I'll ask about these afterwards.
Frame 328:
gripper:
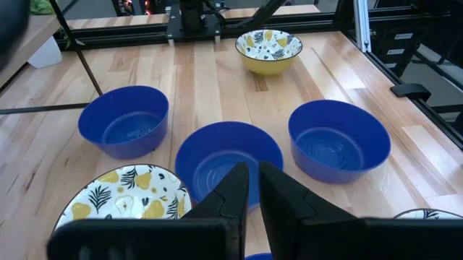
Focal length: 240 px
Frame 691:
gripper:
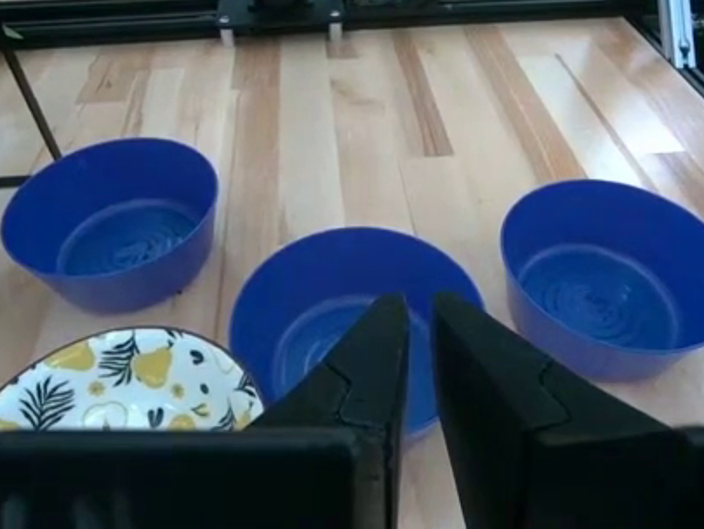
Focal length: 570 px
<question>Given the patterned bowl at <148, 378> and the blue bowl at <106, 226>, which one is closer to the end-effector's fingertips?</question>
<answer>the patterned bowl</answer>
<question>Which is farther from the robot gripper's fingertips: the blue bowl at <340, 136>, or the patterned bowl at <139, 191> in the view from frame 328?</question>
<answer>the blue bowl</answer>
